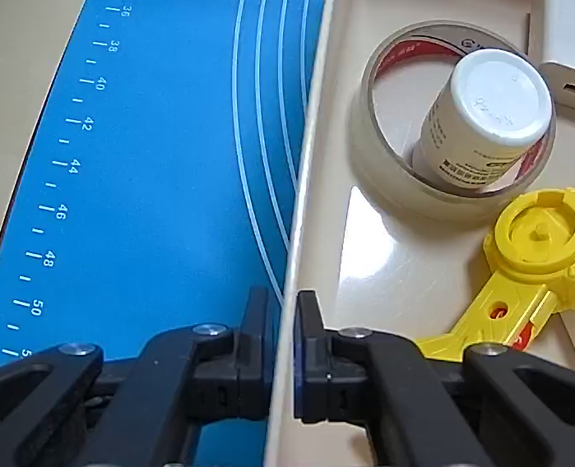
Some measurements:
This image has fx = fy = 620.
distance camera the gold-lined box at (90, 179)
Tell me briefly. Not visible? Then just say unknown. unknown
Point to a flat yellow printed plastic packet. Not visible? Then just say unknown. unknown
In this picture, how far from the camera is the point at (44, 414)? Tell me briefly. Looks like 7.0 cm.
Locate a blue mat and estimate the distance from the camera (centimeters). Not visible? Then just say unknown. (195, 14), 26.6 cm
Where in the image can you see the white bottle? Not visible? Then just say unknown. (487, 121)
